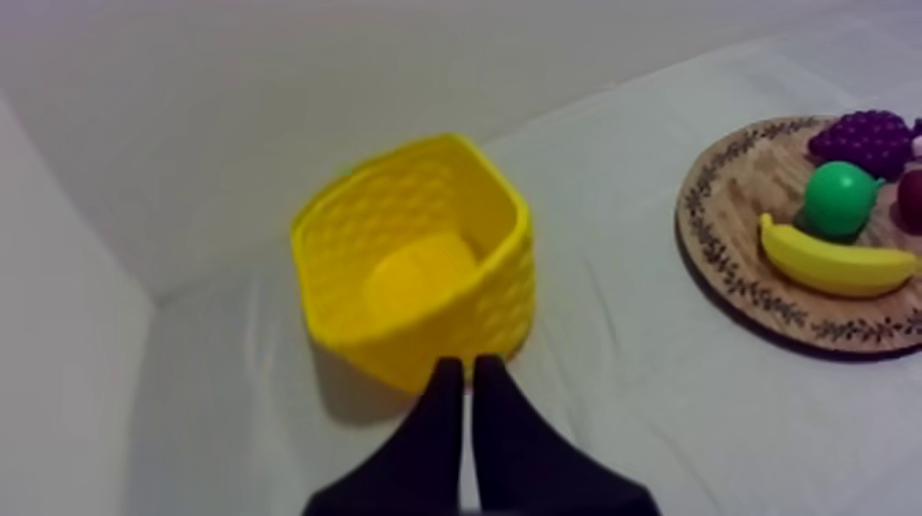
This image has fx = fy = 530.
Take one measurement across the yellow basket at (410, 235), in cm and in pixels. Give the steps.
Physical size ≈ 18.8 cm
Edge pixels: (305, 311), (529, 222)
Size in pixels = √((529 − 305)² + (311 − 222)²) = 241 px
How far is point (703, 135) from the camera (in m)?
0.57
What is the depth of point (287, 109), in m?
0.63
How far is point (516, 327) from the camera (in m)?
0.43
